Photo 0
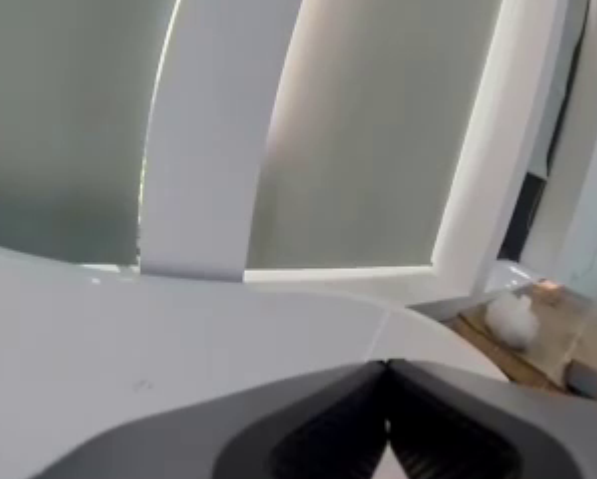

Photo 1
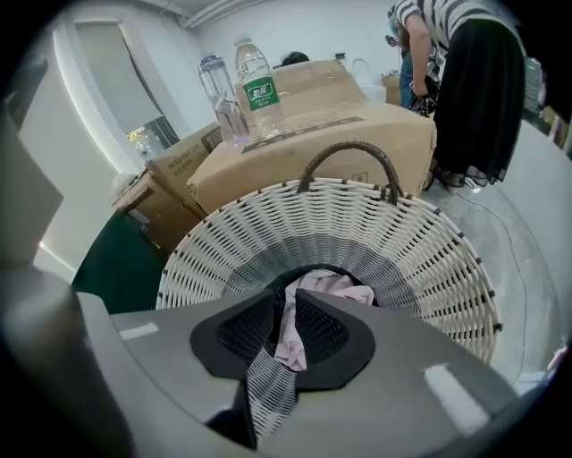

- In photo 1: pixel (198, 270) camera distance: 0.219 metres
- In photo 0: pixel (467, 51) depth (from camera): 0.783 metres
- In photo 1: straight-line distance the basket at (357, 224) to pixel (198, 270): 0.291 metres
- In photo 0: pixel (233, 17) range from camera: 0.442 metres
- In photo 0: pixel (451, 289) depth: 0.977 metres
